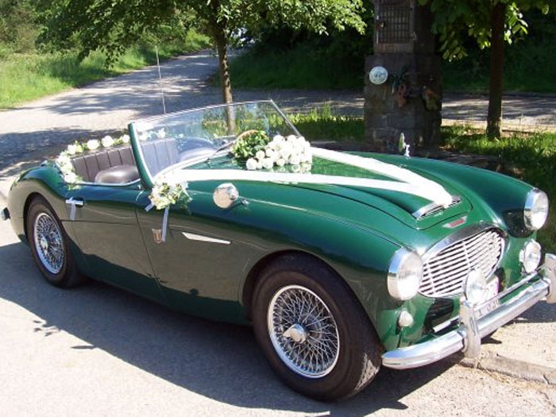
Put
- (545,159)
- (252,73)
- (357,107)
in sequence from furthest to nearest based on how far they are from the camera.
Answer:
(252,73) > (357,107) > (545,159)

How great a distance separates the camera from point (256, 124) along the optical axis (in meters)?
4.80

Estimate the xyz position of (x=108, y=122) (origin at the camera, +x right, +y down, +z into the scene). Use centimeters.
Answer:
(-394, -199, 1482)

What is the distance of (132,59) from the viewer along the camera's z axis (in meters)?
30.2

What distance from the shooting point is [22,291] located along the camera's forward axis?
523 cm

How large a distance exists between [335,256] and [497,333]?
5.04 ft

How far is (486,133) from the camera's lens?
373 inches

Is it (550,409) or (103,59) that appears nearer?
(550,409)

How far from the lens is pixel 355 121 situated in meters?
10.8

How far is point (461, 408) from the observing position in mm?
3270

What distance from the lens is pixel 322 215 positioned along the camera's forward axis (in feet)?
10.8

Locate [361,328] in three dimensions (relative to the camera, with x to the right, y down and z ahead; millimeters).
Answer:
(399, 576, 3064)

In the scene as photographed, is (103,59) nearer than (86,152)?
No

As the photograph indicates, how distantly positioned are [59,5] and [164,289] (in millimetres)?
7009

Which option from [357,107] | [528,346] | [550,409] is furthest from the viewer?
[357,107]

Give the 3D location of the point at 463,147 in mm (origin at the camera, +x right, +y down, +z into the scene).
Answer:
(2521, -831, 8672)

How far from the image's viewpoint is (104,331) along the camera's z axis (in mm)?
4426

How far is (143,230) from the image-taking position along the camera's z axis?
4.07 meters

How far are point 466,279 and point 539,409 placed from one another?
76cm

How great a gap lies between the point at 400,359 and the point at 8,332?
2.91 m

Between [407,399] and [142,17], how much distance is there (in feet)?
24.5

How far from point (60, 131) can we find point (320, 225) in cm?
1182

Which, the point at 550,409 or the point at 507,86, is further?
the point at 507,86
